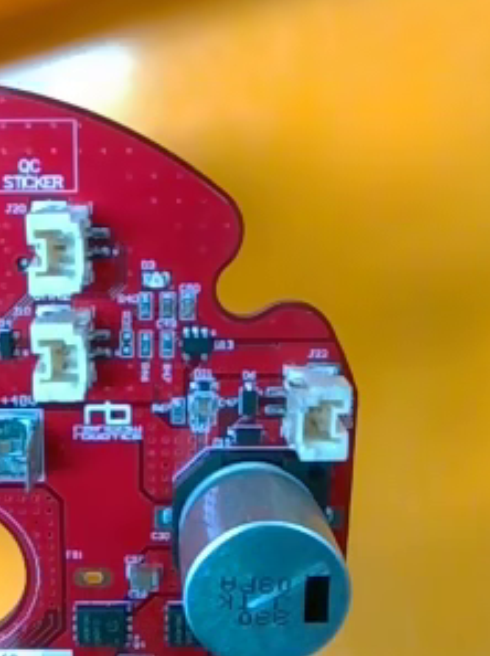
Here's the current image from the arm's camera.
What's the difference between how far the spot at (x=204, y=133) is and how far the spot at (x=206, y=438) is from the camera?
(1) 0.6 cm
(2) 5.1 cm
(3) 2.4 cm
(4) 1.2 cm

(2) 5.1 cm

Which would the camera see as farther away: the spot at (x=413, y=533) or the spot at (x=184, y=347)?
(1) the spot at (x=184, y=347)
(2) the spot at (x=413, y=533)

(2) the spot at (x=413, y=533)

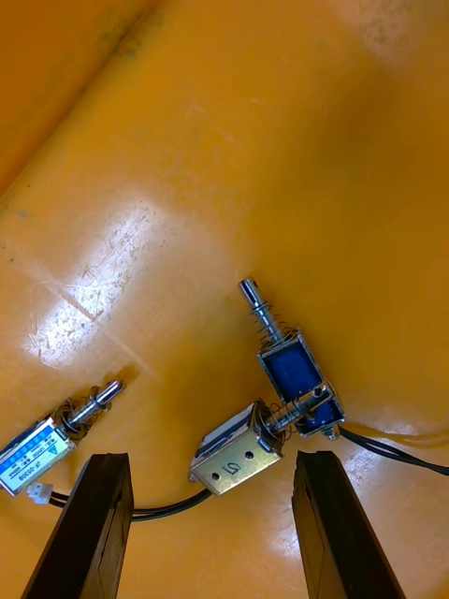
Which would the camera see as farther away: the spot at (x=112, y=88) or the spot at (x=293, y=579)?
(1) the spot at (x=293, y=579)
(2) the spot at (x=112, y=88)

(1) the spot at (x=293, y=579)

